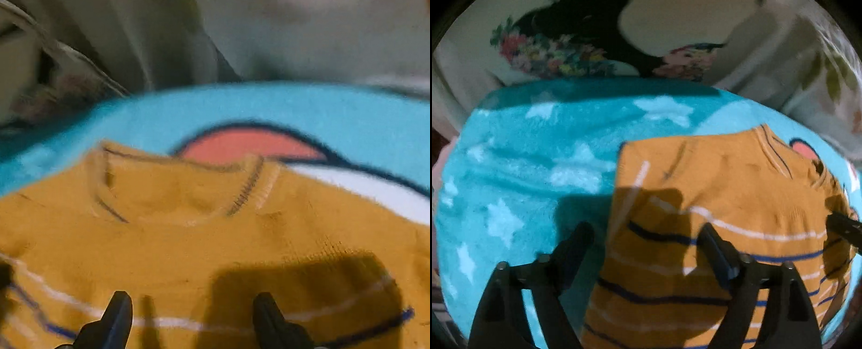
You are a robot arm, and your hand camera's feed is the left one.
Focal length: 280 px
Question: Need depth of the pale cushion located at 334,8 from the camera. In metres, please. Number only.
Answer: 0.136

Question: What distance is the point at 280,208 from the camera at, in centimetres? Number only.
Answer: 14.6

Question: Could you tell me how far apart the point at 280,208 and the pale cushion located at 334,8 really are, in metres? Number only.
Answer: 0.124

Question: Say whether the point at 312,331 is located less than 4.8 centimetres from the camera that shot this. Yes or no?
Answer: no

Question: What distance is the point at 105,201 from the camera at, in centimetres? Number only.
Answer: 18.4

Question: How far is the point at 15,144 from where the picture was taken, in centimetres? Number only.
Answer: 30.0

